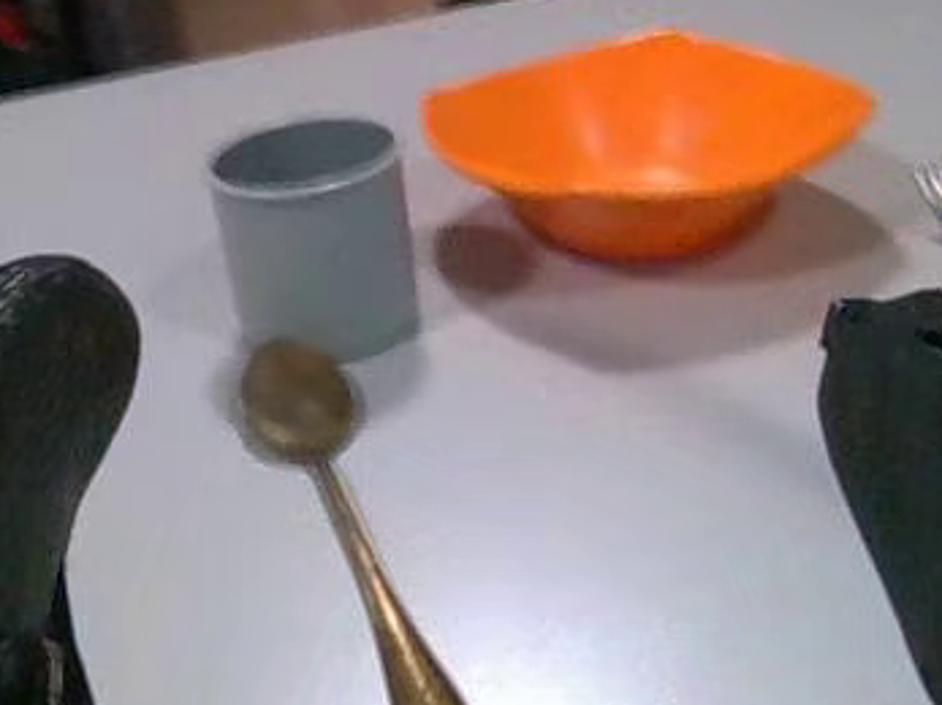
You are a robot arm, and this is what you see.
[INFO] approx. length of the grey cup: 4.1 in.
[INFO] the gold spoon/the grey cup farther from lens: The grey cup.
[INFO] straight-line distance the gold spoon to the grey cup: 4.9 in.
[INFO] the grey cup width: 2.9 in.
